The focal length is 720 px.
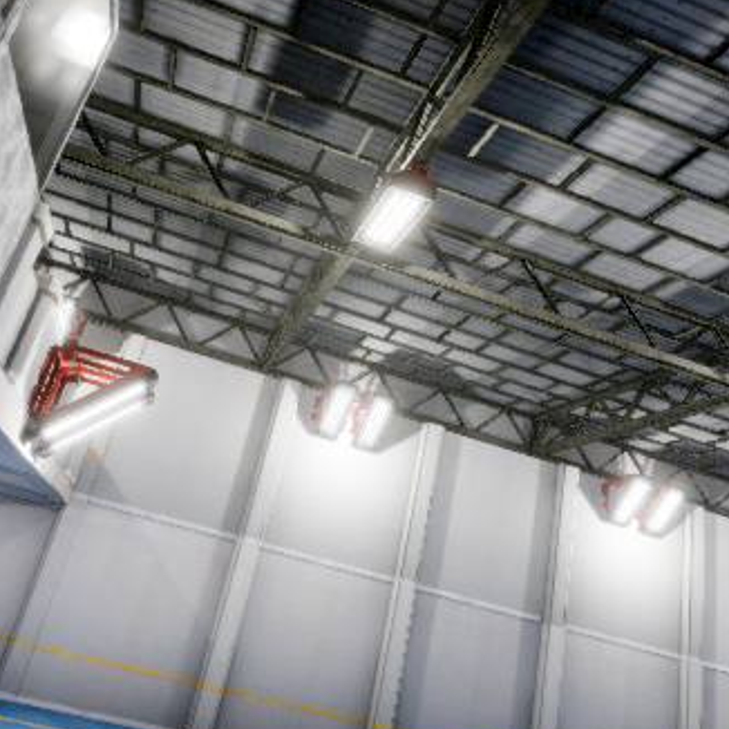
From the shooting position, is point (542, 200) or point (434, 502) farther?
point (434, 502)

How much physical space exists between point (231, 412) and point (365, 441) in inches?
134

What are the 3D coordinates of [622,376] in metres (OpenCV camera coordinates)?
(5.76, 0.19, 16.37)

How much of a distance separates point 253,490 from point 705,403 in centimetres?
983

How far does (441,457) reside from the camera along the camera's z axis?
747 inches

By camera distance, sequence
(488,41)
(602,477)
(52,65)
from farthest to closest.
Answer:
(602,477)
(52,65)
(488,41)

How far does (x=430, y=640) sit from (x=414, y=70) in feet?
44.7

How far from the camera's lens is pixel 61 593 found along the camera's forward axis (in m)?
15.5

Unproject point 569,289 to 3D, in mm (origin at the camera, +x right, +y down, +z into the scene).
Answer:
(3706, -1419, 13100)

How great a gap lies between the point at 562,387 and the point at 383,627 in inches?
279

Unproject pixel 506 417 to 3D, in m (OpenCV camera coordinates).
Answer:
(3.84, 1.34, 19.93)

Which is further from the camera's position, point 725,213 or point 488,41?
point 725,213

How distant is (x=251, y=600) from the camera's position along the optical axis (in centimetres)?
1666

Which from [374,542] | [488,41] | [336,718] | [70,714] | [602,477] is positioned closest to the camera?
[488,41]

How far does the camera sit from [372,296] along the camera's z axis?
1517cm

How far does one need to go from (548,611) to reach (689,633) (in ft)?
13.3

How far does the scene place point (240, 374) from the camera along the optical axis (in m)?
17.9

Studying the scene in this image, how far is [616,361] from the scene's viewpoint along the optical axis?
15460 millimetres

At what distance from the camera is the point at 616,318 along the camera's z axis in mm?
13630

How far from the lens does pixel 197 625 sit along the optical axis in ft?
53.2

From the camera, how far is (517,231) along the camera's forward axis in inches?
458

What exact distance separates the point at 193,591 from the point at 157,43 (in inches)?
465

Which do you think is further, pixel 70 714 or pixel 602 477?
pixel 602 477
